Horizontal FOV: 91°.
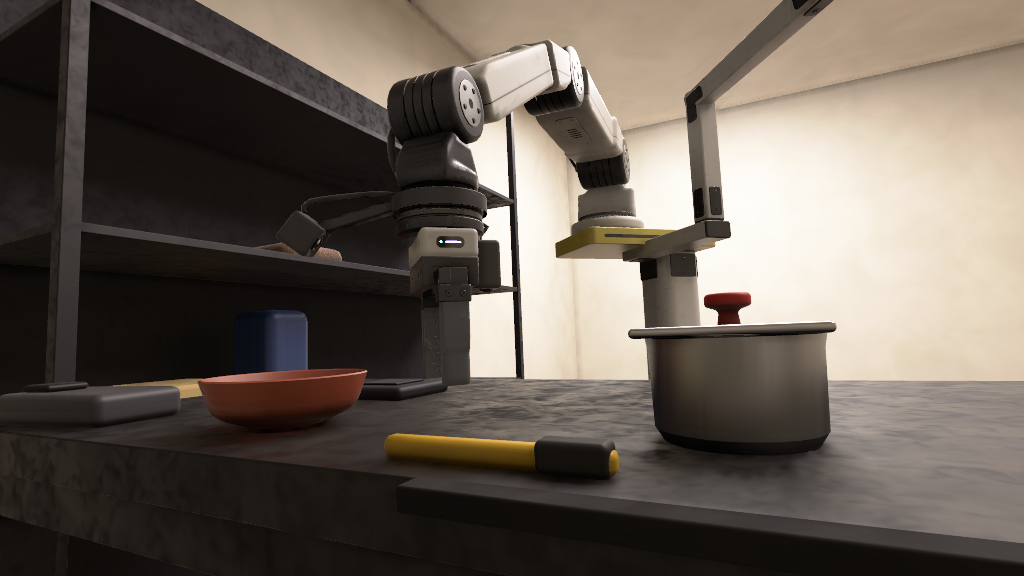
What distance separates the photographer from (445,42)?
309.4 centimetres

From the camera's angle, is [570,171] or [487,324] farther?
[570,171]

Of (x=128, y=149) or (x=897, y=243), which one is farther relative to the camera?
(x=897, y=243)

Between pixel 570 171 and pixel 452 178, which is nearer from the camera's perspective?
pixel 452 178

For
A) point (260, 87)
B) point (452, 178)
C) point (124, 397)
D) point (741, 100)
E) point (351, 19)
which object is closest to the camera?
point (452, 178)

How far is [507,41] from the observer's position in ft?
10.488

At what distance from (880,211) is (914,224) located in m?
0.229

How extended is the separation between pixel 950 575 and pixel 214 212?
6.070ft

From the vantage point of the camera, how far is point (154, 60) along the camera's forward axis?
111.8 cm

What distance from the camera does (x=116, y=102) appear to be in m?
1.300

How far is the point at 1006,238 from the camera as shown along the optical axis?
11.244ft

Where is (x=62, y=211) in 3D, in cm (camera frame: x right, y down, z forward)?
(-76.4, -13.0, 85.4)

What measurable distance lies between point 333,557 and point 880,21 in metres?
4.136

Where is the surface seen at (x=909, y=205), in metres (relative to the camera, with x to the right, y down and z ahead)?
(2.912, -0.604, 3.680)

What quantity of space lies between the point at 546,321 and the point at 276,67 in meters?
2.802

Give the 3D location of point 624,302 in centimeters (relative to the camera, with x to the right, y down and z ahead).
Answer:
(102.6, 13.2, 458.2)

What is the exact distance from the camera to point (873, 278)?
3.750 meters

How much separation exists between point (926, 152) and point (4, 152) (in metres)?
4.925

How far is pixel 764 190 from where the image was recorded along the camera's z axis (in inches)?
162.24

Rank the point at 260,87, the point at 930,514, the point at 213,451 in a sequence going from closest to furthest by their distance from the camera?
the point at 930,514, the point at 213,451, the point at 260,87

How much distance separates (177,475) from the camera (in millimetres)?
439

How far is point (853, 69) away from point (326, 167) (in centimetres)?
390.9

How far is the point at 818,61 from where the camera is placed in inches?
141.54
